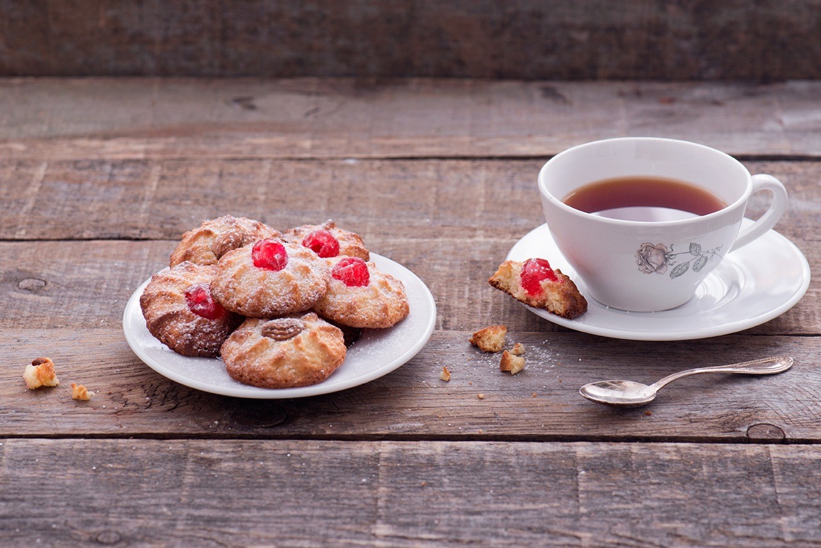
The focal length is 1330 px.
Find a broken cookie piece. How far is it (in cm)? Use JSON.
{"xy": [539, 287], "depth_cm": 66.3}
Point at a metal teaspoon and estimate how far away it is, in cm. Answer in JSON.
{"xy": [650, 392], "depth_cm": 62.4}
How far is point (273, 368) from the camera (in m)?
0.60
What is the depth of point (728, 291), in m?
0.68
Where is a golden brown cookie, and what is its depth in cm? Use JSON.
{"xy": [283, 352], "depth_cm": 59.7}
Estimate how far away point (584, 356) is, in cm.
65.9
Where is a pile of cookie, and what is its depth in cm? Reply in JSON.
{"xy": [270, 298], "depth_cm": 61.4}
